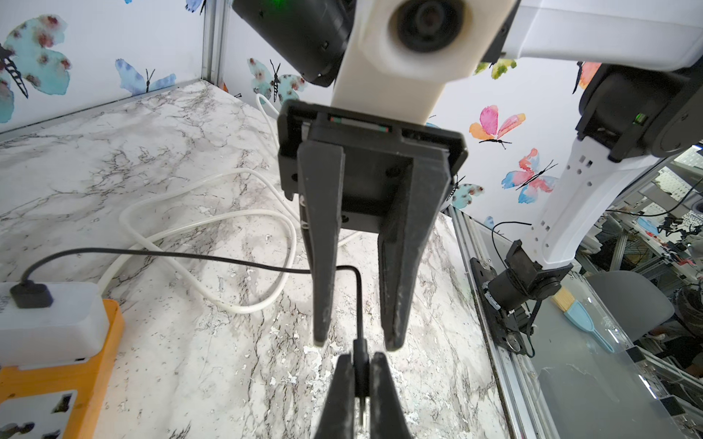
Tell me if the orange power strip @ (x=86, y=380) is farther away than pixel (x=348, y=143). Yes
